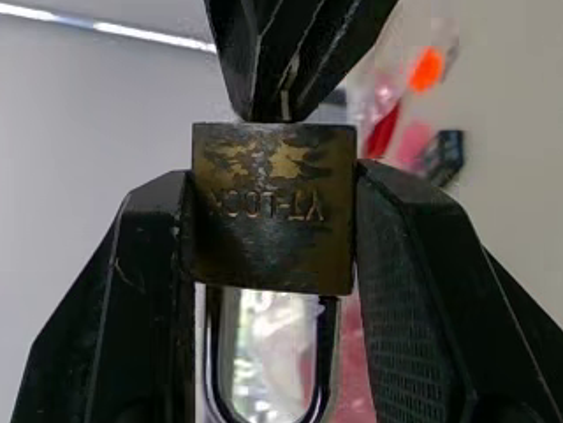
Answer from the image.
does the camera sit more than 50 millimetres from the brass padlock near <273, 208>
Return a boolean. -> True
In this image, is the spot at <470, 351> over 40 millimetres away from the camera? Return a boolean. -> True
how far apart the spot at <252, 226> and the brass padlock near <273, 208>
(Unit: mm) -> Approximately 4 millimetres
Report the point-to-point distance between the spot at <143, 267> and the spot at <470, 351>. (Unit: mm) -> Approximately 32 millimetres
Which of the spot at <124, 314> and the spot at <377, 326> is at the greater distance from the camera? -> The spot at <377, 326>
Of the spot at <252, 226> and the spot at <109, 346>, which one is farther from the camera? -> The spot at <252, 226>
